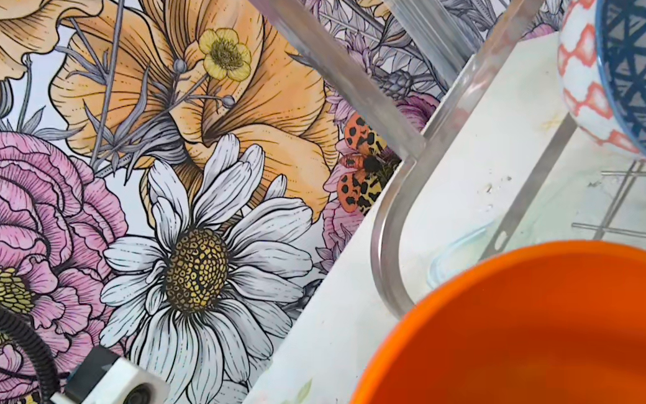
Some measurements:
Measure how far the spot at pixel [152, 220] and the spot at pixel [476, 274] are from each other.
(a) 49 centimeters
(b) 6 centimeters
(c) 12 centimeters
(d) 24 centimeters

(a)

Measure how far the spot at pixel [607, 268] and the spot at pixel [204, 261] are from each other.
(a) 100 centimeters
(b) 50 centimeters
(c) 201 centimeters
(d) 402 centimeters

(b)

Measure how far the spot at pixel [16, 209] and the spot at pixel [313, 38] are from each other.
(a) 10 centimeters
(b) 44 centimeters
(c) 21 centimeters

(b)

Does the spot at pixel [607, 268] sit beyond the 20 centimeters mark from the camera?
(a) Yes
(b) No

(b)

